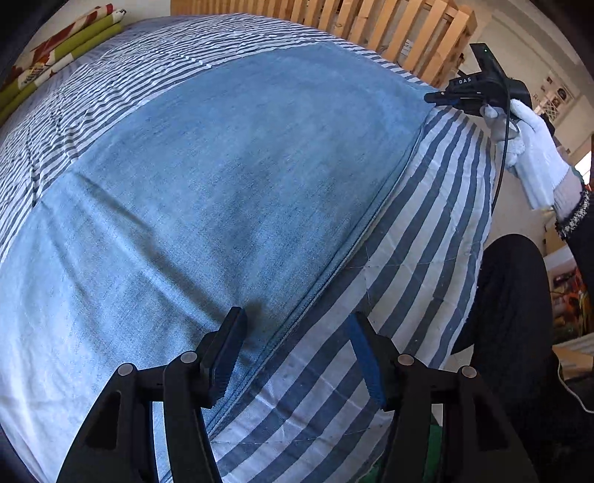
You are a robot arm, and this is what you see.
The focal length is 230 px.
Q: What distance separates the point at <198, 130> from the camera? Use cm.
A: Depth: 17 centimeters.
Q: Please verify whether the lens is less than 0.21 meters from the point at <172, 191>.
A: Yes
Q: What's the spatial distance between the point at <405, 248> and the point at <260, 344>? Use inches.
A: It comes to 5 inches.
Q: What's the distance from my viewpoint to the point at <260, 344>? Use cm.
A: Maybe 12 centimeters.
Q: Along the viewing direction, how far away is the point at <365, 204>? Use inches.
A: It's 7 inches away.
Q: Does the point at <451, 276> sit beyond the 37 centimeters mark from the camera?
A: No
